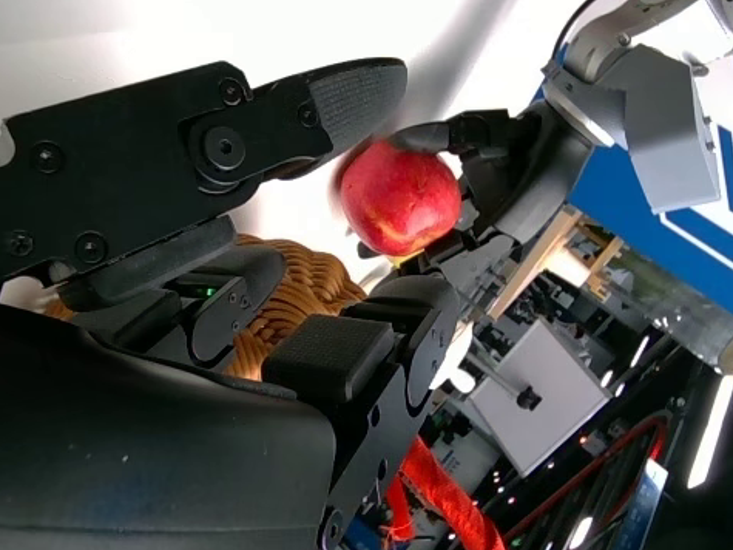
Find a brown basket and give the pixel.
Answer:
[320, 288]

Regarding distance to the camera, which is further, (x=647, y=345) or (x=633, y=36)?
(x=647, y=345)

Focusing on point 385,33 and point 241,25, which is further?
point 385,33

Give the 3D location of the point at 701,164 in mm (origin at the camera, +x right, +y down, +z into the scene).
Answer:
(154, -51, 285)

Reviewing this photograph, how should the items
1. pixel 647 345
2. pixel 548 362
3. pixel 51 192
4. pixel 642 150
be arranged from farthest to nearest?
pixel 647 345 > pixel 548 362 > pixel 642 150 > pixel 51 192

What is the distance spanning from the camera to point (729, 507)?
13.542 feet

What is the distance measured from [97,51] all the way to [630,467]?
18.766ft

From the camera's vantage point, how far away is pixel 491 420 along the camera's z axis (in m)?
1.868

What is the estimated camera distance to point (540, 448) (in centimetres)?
174.4

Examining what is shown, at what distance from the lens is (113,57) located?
7.67 inches

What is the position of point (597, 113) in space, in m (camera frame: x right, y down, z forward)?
(0.132, -0.093, 0.352)

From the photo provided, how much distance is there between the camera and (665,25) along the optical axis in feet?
1.087

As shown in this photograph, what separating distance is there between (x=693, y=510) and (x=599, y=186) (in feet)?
13.304

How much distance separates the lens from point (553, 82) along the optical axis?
371 mm

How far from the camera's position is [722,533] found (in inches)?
157.90

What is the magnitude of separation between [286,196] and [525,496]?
19.325 feet

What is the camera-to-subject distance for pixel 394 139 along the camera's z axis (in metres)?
0.390

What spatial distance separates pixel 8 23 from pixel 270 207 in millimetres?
207

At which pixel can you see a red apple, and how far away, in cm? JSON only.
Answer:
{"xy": [398, 195], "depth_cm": 38.2}
